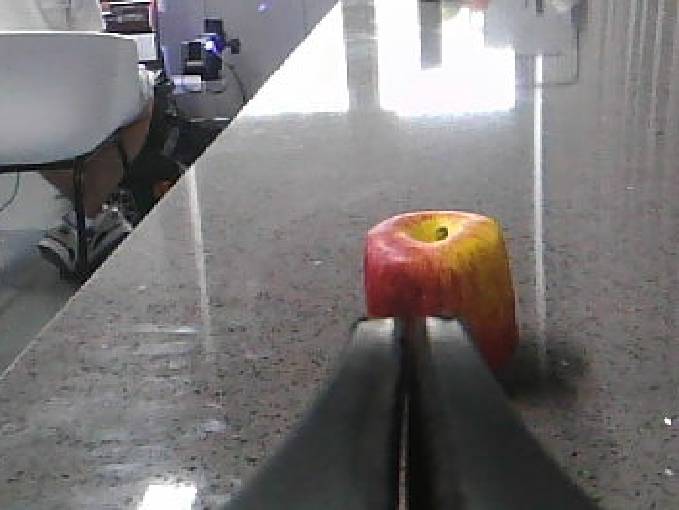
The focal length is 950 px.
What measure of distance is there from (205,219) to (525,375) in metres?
0.30

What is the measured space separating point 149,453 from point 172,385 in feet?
0.17

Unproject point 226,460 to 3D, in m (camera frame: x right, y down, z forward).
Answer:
(-0.042, 0.077, 0.377)

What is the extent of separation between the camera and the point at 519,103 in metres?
0.90

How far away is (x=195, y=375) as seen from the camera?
1.450 ft

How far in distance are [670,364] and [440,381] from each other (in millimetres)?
339

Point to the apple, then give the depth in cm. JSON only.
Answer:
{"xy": [438, 284], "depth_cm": 37.9}

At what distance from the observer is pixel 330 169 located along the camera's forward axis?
29.04 inches

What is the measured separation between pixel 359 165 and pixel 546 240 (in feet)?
0.71

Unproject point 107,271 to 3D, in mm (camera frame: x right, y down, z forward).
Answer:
(-135, 9, 572)

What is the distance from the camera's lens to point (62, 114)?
234.0cm

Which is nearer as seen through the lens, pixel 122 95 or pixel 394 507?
pixel 394 507

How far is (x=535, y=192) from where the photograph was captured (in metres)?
0.65

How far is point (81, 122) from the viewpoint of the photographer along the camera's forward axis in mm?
2380

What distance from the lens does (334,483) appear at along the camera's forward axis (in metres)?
0.09

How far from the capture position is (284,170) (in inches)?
29.19

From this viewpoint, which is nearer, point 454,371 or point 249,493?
point 249,493

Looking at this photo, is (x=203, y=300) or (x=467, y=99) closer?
(x=203, y=300)
